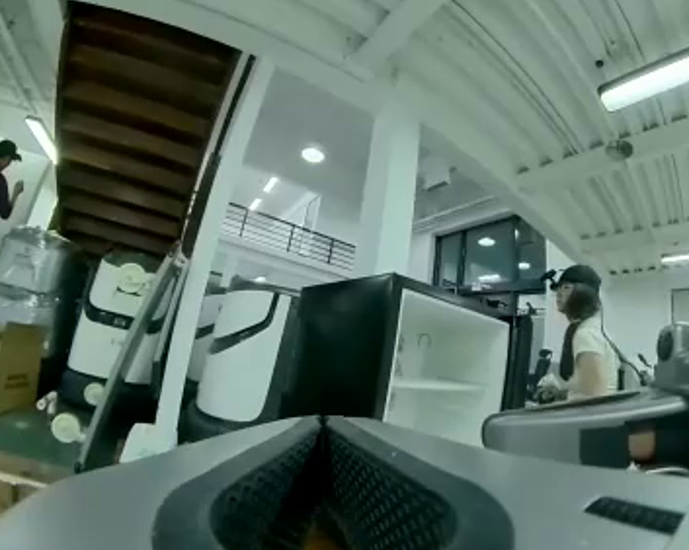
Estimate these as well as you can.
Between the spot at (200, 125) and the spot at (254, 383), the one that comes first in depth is the spot at (254, 383).
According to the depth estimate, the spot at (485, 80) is 7.3 feet from the camera.
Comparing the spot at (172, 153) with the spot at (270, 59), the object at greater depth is the spot at (172, 153).
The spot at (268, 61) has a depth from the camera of 6.5 feet.
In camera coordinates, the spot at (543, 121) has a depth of 8.1 feet.
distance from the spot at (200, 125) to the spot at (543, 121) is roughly 10.9 feet
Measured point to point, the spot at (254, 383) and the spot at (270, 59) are 7.9 feet apart.
